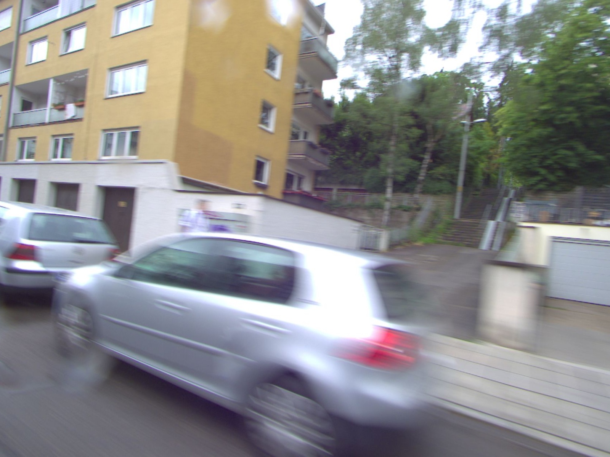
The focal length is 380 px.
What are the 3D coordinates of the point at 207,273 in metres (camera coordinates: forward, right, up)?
(3.00, -0.78, -0.35)

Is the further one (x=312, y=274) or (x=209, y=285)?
(x=209, y=285)

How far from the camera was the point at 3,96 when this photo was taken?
2417 cm

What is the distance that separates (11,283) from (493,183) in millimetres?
54786

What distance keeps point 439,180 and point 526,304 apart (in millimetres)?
23312

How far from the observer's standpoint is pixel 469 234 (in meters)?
20.9

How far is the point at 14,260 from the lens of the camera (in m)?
5.08

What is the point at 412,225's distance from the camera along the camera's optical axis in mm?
19963

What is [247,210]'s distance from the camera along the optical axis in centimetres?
897

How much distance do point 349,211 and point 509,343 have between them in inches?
802

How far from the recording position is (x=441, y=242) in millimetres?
20333

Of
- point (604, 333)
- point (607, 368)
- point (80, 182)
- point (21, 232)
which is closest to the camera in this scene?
point (21, 232)

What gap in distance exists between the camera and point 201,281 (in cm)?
311

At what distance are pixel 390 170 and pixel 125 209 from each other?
52.4 ft

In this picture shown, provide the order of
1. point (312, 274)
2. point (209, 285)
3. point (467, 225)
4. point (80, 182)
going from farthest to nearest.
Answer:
1. point (467, 225)
2. point (80, 182)
3. point (209, 285)
4. point (312, 274)

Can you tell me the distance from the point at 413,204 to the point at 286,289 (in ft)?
66.3

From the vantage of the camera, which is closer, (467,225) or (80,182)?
(80,182)

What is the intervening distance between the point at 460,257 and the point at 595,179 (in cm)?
1423

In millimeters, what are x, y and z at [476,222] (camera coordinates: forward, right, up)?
(22261, 10140, 336)

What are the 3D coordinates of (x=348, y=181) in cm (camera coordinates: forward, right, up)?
(3297, 381, 397)

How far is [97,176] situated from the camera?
12.3 metres

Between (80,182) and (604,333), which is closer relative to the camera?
(604,333)

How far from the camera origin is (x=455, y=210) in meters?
26.0
